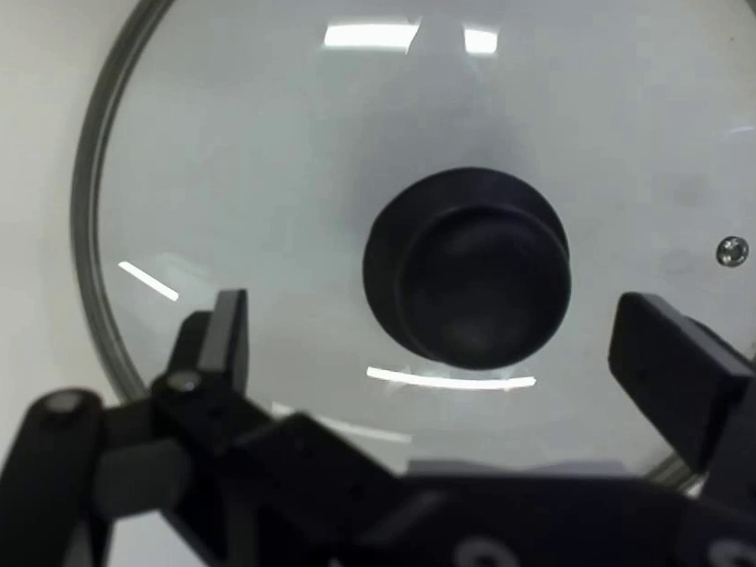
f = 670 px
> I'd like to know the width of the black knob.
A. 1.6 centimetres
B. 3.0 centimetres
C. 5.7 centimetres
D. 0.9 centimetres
C. 5.7 centimetres
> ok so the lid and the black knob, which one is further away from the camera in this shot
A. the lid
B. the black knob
A. the lid
